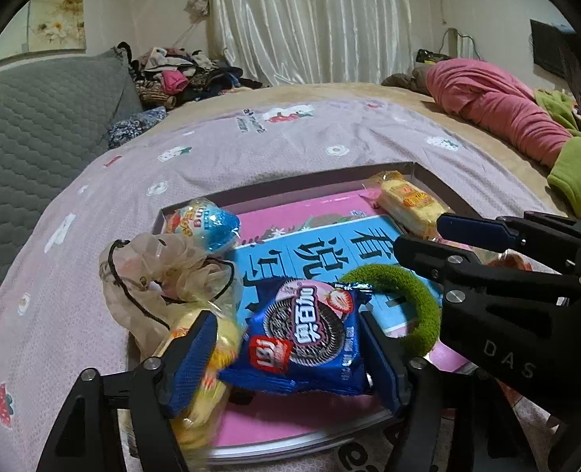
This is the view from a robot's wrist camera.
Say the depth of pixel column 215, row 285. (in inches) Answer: 6.3
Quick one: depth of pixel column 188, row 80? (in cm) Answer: 124.6
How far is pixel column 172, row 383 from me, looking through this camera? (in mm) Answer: 59
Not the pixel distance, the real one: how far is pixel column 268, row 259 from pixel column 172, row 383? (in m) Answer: 0.146
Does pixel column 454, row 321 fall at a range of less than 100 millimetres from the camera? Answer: Yes.
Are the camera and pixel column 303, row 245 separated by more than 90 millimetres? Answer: Yes.
